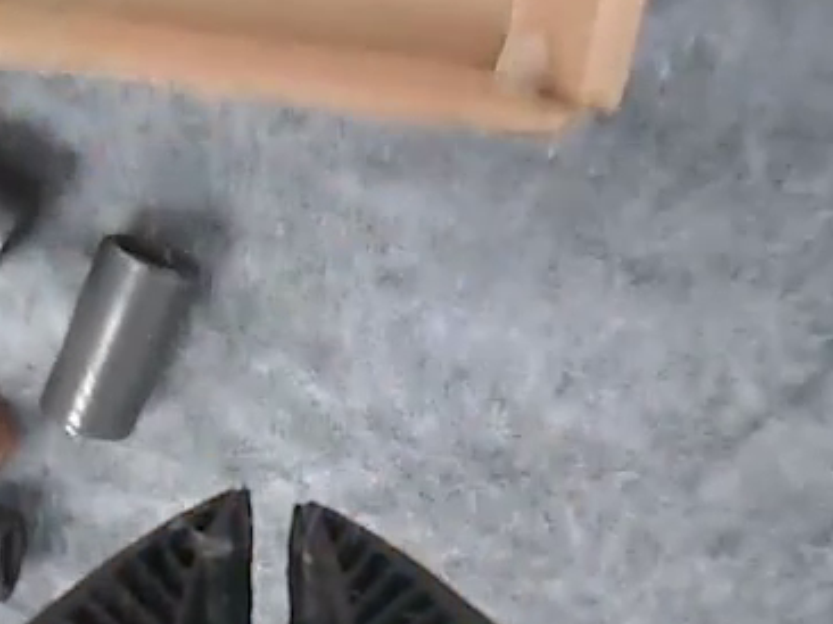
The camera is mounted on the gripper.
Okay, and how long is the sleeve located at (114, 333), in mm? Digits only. 36
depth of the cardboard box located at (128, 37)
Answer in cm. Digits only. 15.8
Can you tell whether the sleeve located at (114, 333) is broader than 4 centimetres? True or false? False
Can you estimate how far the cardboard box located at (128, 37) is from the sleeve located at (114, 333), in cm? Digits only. 4.8
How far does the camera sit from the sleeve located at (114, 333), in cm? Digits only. 17.4
